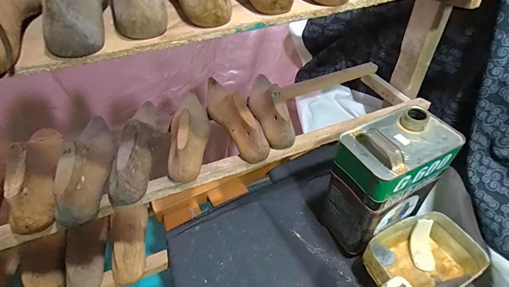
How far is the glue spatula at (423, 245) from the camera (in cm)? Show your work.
Edges: (421, 218), (424, 271)
True size ≈ 9.9 cm
Size in the image = √((424 - 421)² + (271 - 218)²) = 53 px
Focal length ≈ 290 px
Depth = focal length × true size / size in the image = 290 × 9.9 / 53 = 54.2 cm
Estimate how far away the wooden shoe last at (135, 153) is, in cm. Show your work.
Edges: (150, 102), (117, 206)
True size ≈ 18.8 cm
Size in the image = √((150 - 117)² + (206 - 102)²) = 109 px
Depth = focal length × true size / size in the image = 290 × 18.8 / 109 = 50.0 cm
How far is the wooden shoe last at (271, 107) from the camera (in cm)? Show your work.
Edges: (257, 76), (288, 148)
True size ≈ 15.2 cm
Size in the image = √((288 - 257)² + (148 - 76)²) = 78 px
Depth = focal length × true size / size in the image = 290 × 15.2 / 78 = 56.5 cm
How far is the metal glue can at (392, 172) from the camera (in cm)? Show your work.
Edges: (434, 115), (339, 245)
True size ≈ 28.7 cm
Size in the image = √((434 - 339)² + (245 - 115)²) = 161 px
Depth = focal length × true size / size in the image = 290 × 28.7 / 161 = 51.7 cm
